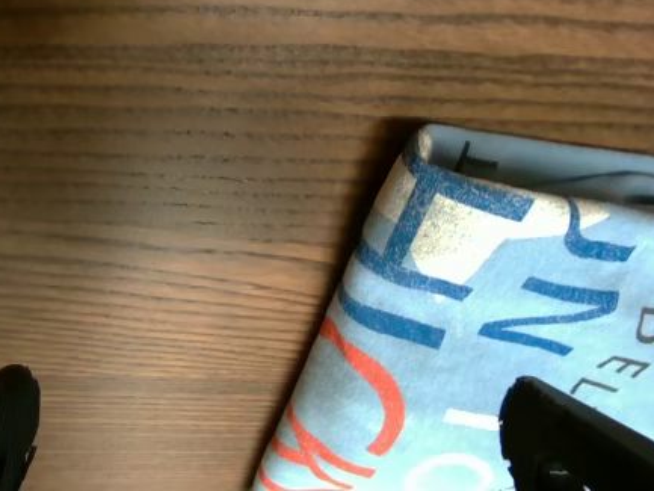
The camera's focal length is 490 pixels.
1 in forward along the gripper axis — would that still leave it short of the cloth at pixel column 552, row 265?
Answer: Yes
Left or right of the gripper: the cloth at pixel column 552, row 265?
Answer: Right, that's it.
